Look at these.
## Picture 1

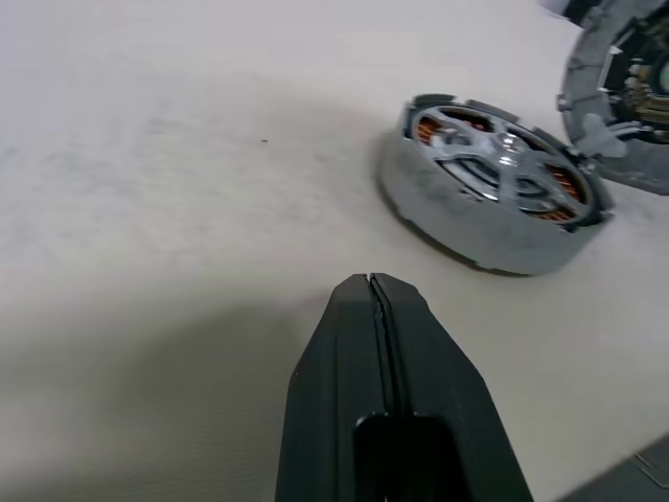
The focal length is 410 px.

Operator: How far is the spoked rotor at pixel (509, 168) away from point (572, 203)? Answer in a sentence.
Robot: The segment joining the spoked rotor at pixel (509, 168) and point (572, 203) has a length of 2.7 cm.
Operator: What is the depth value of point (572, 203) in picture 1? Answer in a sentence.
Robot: The range from the camera to point (572, 203) in picture 1 is 16.1 cm.
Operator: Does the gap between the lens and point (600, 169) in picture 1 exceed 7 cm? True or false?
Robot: True
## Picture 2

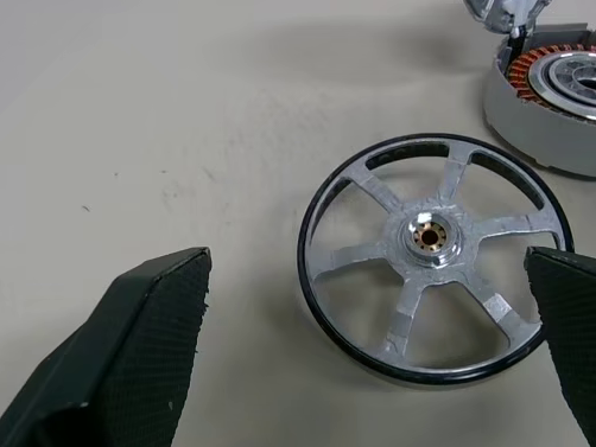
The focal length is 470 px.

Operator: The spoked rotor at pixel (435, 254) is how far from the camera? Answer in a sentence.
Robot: Along the camera's viewing axis, the spoked rotor at pixel (435, 254) is 14.4 cm out.
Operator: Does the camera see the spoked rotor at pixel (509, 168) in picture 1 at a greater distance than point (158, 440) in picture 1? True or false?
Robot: True
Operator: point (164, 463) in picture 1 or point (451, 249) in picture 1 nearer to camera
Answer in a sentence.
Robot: In the comparison between point (164, 463) in picture 1 and point (451, 249) in picture 1, the closer to the camera is point (164, 463) in picture 1.
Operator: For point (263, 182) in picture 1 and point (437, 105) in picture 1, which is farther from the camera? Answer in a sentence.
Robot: Between point (263, 182) in picture 1 and point (437, 105) in picture 1, the object deeper in the scene is point (437, 105) in picture 1.
